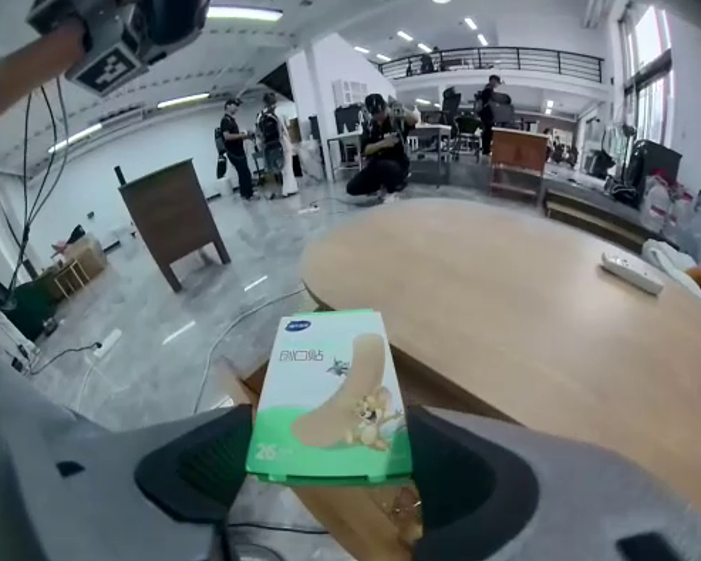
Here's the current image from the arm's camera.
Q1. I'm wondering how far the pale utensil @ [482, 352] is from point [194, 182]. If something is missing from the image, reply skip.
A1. skip

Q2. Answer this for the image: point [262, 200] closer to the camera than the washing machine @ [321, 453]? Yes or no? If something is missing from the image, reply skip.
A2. skip

